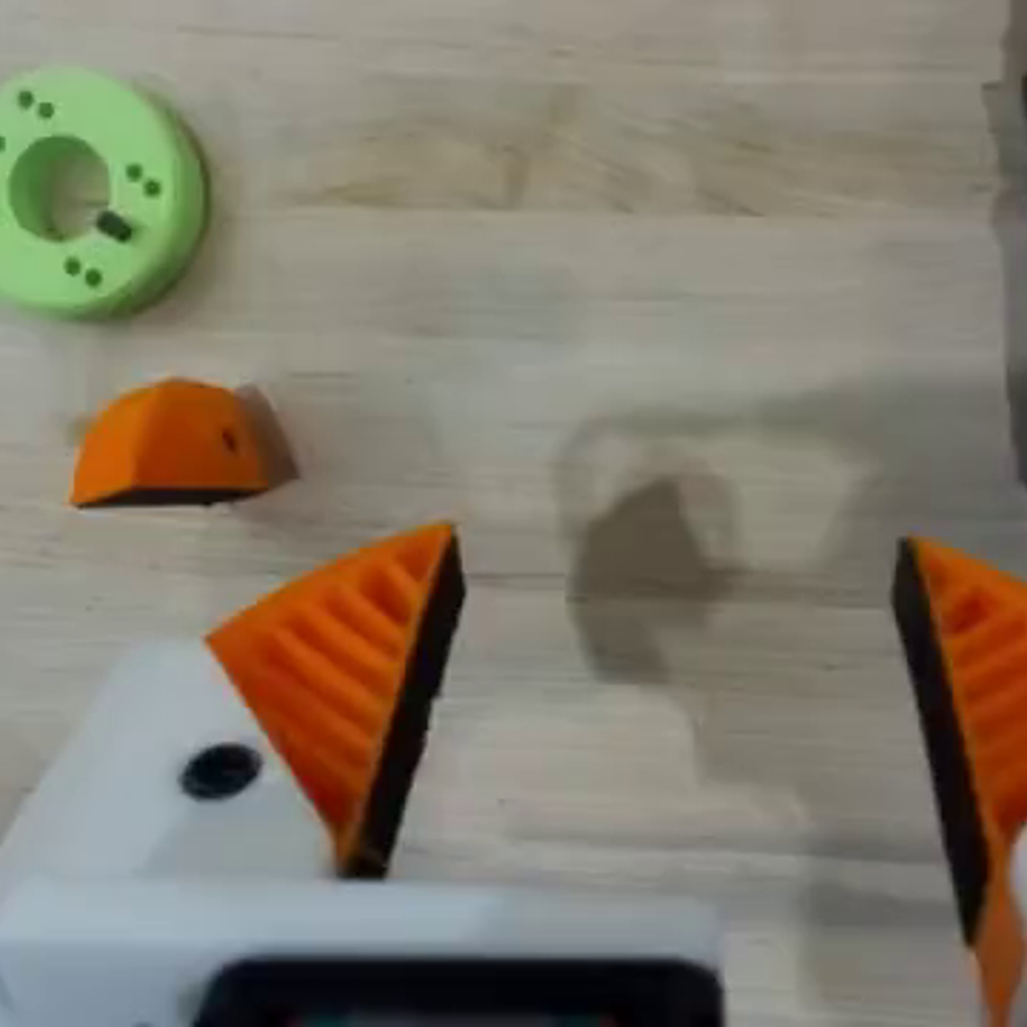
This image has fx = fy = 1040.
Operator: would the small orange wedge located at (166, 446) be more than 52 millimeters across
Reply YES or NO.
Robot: NO
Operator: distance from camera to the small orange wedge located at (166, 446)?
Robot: Estimated at 0.321 meters.
